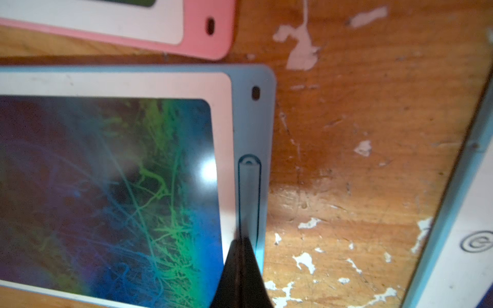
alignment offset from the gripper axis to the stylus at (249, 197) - 0.3 centimeters right, 3.2 centimeters up
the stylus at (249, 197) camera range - 8.3 centimeters
